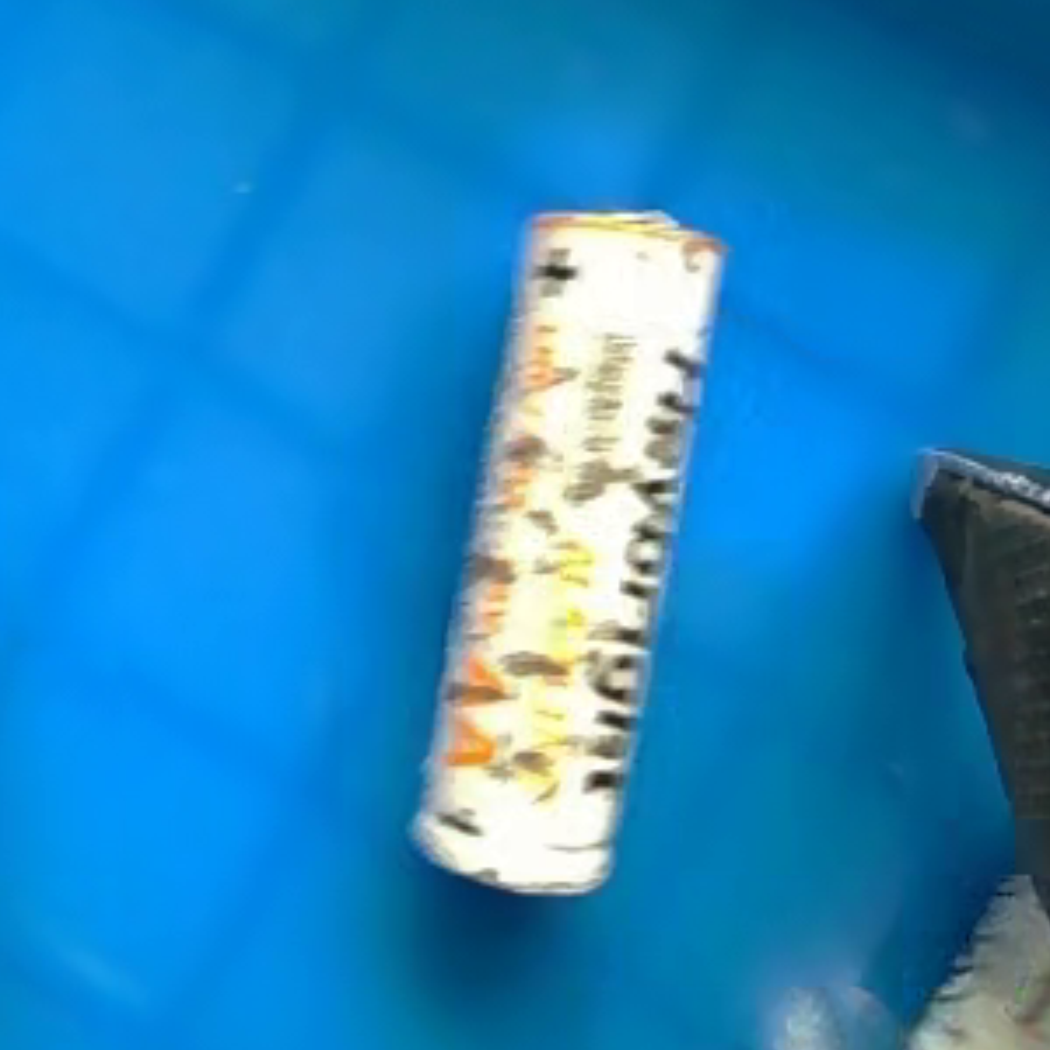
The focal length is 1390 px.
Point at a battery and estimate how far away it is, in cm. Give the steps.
Position in the image: (589, 456)
Opposite edges: (505, 888), (634, 214)
Apparent span = sqrt((634 - 505)**2 + (888 - 214)**2) = 686 px
Physical span ~ 4.9 cm
Depth = focal length * physical span / apparent span = 1390 * 4.9 / 686 = 9.9 cm
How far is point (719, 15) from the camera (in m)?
0.111
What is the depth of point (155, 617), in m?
0.115
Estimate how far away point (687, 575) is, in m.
0.110
